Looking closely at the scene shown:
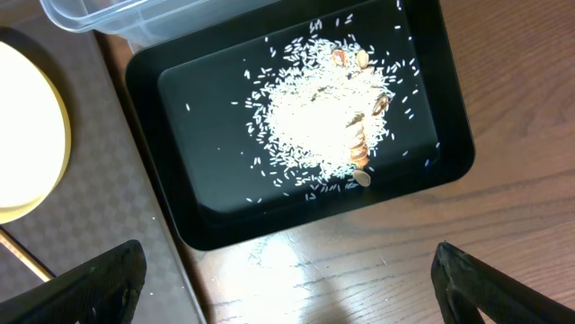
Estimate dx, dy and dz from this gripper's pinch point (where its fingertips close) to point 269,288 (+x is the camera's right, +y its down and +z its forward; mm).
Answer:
(-17, 103, 219)

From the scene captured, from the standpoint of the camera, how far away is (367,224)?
0.300 metres

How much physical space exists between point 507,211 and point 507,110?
0.331ft

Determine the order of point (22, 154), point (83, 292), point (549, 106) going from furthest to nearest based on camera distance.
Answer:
point (22, 154) → point (549, 106) → point (83, 292)

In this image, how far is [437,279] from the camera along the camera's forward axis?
0.306 feet

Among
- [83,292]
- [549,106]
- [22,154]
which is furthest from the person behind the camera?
[22,154]

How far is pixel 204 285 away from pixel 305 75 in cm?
24.6

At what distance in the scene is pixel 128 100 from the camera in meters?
0.294

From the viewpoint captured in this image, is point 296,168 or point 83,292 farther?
point 296,168

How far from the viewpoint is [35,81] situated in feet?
0.955

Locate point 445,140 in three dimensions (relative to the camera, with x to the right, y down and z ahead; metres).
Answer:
(0.155, -0.019, 0.280)

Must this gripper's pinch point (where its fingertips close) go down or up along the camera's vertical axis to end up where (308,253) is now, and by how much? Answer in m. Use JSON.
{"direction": "down", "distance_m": 0.063}

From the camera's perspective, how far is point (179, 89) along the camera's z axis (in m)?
0.290

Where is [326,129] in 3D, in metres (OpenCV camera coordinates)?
(0.041, -0.031, 0.287)

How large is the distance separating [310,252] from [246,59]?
0.676 ft

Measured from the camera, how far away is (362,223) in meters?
0.300

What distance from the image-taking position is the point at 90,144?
300mm

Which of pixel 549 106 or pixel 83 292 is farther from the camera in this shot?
pixel 549 106

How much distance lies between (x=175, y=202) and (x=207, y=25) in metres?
0.163

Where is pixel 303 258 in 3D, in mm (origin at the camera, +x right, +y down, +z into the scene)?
(19, 103, 308)

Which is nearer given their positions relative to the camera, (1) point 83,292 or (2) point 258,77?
(1) point 83,292

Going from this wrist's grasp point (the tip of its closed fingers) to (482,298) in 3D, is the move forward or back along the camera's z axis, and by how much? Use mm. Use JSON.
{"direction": "back", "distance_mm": 23}

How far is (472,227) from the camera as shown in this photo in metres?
0.296

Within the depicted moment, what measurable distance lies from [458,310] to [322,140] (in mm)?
216

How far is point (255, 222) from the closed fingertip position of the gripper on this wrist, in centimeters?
20.4

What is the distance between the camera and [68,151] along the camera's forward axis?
0.298m

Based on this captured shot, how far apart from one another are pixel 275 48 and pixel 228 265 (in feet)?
0.749
